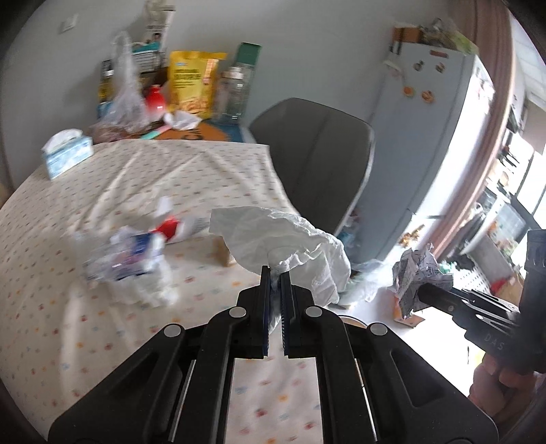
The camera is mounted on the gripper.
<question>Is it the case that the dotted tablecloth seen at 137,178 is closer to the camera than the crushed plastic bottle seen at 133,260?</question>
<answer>no</answer>
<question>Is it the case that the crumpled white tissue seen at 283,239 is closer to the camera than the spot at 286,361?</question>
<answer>yes</answer>
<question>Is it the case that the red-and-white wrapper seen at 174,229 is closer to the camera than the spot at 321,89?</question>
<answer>yes</answer>
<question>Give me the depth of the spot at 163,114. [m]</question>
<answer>Estimated at 0.603 meters.</answer>
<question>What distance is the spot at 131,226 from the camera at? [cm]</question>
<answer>I'd say 25.0 centimeters.</answer>
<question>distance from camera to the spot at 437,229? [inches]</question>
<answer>That's 40.2 inches.</answer>
